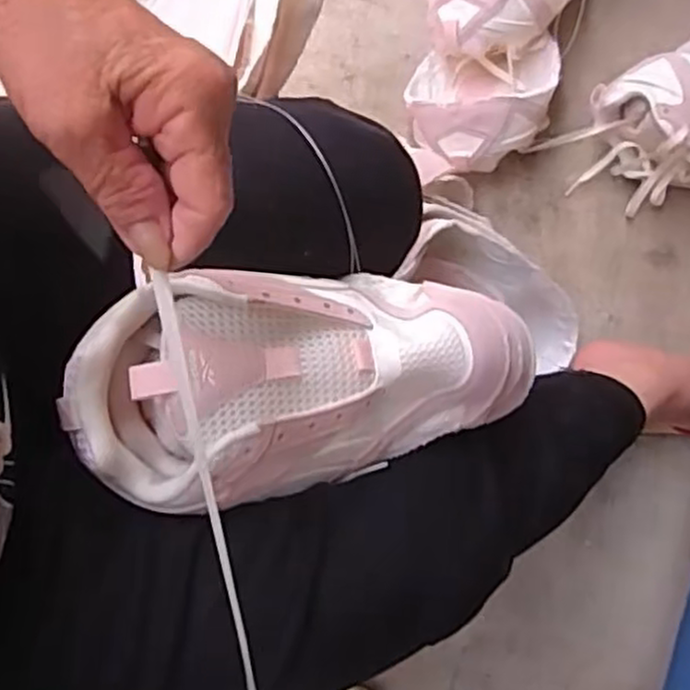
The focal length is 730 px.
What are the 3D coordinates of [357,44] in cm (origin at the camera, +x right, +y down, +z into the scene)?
(1.5, -35.3, 86.1)

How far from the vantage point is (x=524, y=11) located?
0.715 metres

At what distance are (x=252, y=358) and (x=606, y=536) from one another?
1.705 feet

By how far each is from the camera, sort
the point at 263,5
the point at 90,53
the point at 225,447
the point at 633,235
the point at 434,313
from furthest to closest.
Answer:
the point at 633,235, the point at 263,5, the point at 434,313, the point at 225,447, the point at 90,53

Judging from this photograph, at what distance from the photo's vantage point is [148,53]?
0.761 ft

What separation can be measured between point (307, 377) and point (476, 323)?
102mm

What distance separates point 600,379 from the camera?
0.645m

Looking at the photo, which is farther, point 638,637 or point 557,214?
point 557,214

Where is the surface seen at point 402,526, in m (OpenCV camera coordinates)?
(0.029, 0.093, 0.374)

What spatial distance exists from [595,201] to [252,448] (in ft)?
1.962

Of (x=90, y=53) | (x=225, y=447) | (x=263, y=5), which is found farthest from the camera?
(x=263, y=5)

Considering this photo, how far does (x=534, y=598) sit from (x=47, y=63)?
655mm

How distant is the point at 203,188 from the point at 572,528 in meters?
0.609

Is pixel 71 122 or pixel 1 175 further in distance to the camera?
pixel 1 175

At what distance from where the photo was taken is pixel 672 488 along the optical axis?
0.732 meters

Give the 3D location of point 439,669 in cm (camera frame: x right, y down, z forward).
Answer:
(9.2, 31.7, 71.6)

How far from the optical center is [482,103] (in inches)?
27.57

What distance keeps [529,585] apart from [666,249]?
38.7 centimetres

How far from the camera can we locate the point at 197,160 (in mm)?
246

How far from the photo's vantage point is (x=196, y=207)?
25.4cm

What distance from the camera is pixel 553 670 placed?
2.333ft

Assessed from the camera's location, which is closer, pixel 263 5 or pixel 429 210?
pixel 263 5

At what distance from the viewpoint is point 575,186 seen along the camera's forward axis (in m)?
0.805
